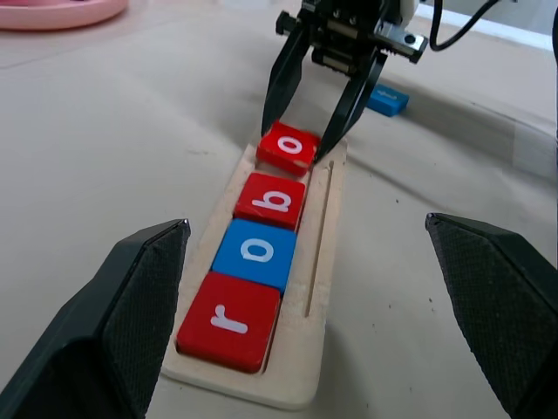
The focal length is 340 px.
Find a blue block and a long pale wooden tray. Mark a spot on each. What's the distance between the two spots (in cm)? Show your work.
Blue block: at (256, 252), depth ≈ 14.9 cm
Long pale wooden tray: at (285, 384), depth ≈ 12.0 cm
Gap in the image plane ≈ 4.5 cm
Depth gap = 14.9 - 12.0 = 2.9 cm
Distance = √(gap in the image plane² + depth gap²) = √(4.5² + 2.9²) = 5.4 cm
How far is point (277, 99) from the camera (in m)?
0.212
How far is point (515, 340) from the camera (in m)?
0.065
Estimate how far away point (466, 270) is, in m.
0.082
